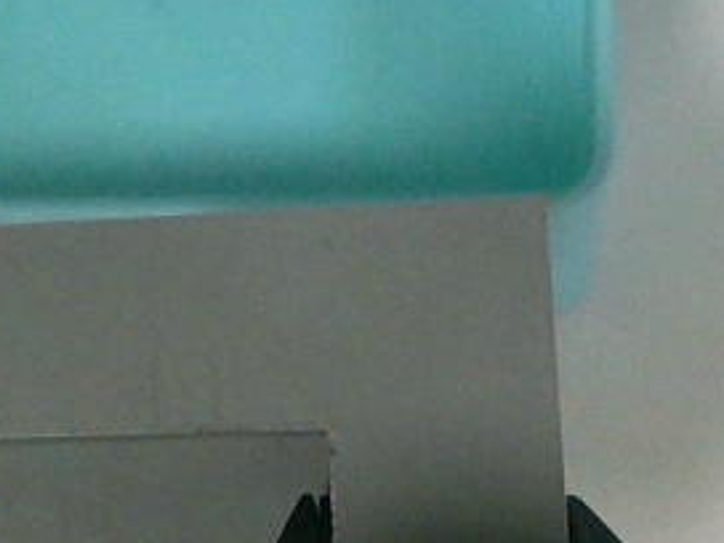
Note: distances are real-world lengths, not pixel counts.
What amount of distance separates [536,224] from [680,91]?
0.860 ft

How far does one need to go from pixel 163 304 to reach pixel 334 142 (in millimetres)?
262

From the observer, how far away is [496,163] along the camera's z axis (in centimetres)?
33.8

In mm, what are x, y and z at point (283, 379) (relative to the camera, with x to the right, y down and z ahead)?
(-7, 9, 92)

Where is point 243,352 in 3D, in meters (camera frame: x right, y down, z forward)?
(-0.010, 0.007, 0.093)

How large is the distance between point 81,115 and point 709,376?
9.02 inches

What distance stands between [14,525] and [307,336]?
0.127 feet

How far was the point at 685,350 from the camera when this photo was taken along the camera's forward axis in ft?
1.021

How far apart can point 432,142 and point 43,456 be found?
0.826 feet

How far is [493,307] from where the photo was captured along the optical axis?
92 millimetres

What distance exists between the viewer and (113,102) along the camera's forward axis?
0.377 meters

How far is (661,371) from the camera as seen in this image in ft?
1.019

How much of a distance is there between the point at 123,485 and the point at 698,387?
0.771ft

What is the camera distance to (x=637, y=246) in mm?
324

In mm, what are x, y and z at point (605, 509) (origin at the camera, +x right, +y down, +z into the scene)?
(68, 67, 302)

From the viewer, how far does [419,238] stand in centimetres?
9.4

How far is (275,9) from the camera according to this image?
1.230 ft

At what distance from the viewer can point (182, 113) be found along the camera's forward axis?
36.9 centimetres
